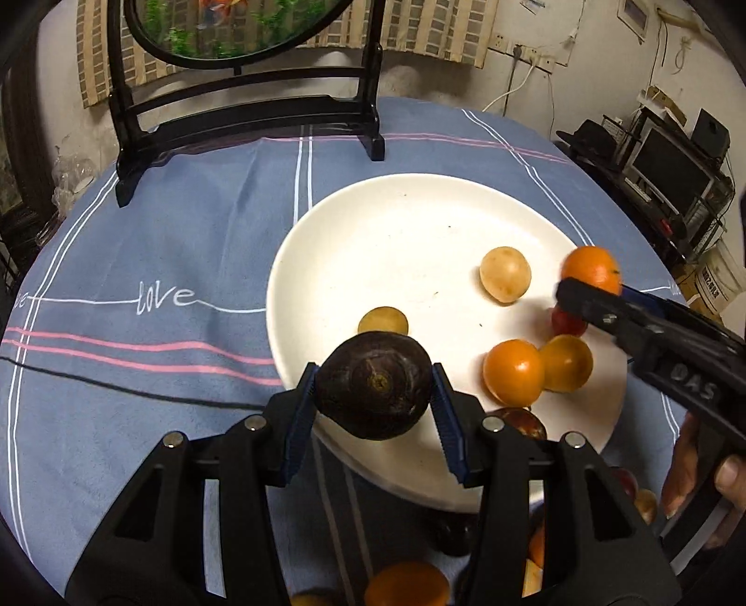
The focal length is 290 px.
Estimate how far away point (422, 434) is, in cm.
13.7
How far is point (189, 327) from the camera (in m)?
0.150
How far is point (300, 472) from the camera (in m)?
0.118
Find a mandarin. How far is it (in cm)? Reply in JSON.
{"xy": [591, 268], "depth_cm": 11.9}
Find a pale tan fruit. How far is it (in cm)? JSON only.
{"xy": [506, 274], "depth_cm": 17.8}
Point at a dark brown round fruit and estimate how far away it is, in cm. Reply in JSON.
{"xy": [373, 389], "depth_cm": 9.9}
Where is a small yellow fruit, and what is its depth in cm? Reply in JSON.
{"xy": [383, 320], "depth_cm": 15.0}
